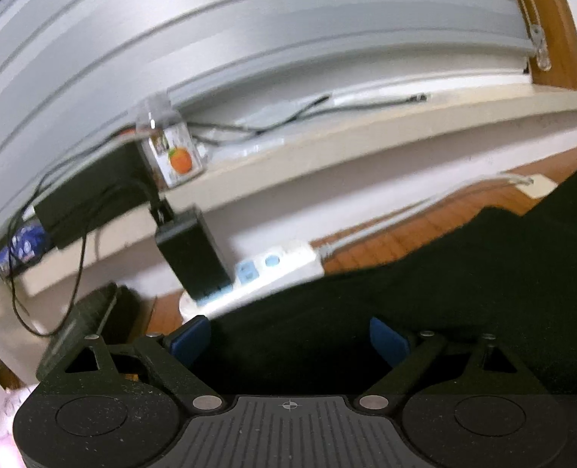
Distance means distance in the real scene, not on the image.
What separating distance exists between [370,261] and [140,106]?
9.75 inches

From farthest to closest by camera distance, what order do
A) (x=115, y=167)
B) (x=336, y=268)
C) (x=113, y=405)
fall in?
(x=336, y=268) > (x=115, y=167) > (x=113, y=405)

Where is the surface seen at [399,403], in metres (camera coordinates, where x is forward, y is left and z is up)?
(0.057, -0.027, -0.041)

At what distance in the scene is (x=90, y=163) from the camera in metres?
0.201

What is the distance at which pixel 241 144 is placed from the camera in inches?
10.16

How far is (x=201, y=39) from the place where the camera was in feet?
0.851

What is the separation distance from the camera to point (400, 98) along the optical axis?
0.284 meters

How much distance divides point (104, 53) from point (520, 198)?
0.524 meters

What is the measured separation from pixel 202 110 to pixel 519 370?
0.359 meters

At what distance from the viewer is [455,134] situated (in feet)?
0.933

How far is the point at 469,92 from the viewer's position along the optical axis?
0.291 m

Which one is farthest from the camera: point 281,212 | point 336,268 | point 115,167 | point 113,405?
point 281,212

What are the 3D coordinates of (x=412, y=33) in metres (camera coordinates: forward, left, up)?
(0.280, -0.162, 0.270)

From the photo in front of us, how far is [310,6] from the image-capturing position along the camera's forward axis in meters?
0.258

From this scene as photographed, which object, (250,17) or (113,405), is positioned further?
(250,17)

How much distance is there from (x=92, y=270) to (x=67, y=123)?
19.6 centimetres

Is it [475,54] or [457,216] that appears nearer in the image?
[457,216]

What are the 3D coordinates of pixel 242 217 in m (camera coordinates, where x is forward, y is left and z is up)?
(0.288, 0.047, 0.017)

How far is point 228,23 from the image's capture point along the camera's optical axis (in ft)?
0.839

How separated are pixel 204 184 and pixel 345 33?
0.822 ft

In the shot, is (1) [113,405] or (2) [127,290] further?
(2) [127,290]

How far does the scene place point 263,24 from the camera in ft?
0.862

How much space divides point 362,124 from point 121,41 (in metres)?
0.298
